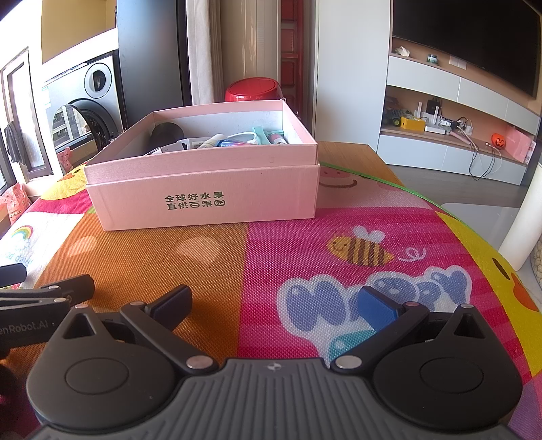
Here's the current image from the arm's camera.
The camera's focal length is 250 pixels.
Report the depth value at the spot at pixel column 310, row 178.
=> 7.4in
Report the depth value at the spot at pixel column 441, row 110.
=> 61.4in
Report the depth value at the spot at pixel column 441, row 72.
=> 45.1in
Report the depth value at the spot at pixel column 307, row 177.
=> 7.4in
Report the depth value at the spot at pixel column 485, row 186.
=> 58.5in
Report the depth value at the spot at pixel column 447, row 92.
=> 48.3in
